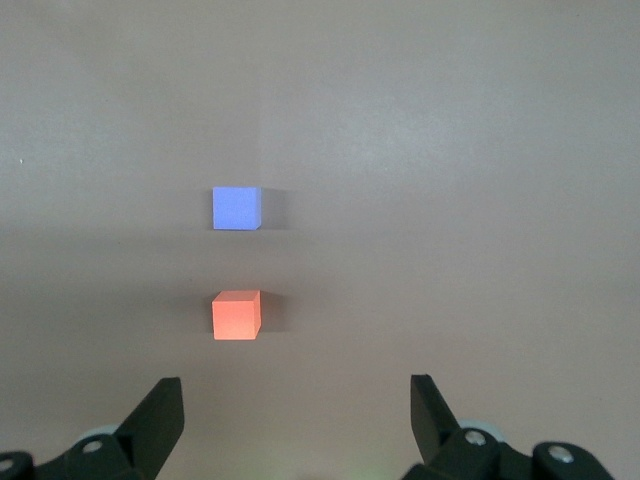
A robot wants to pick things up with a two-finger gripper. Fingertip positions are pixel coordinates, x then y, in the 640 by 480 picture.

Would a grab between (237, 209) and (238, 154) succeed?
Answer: No

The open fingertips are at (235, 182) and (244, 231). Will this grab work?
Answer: Yes

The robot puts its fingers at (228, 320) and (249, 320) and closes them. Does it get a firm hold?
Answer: No

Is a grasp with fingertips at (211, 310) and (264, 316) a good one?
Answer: Yes

